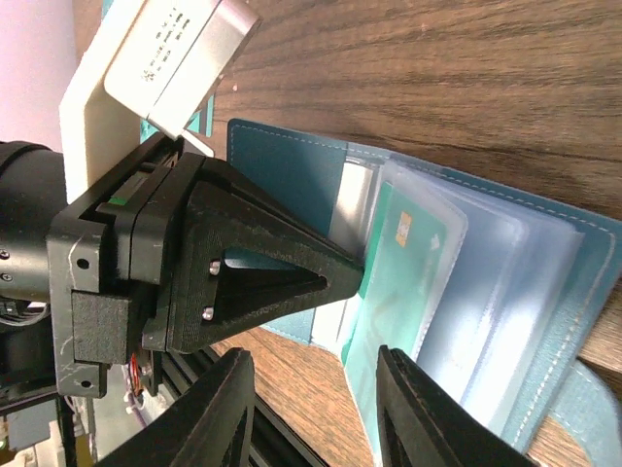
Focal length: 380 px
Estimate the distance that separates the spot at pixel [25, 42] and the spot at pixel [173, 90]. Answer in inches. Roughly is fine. 26 inches.
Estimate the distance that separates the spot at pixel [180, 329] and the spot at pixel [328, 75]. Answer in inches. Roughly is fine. 5 inches.
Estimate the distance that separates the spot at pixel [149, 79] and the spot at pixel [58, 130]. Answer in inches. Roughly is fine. 26 inches.
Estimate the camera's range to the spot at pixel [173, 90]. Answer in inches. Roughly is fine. 4 inches.
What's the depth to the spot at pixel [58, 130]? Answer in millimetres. 628 millimetres.
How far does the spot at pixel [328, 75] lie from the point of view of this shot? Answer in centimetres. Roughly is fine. 18 centimetres.
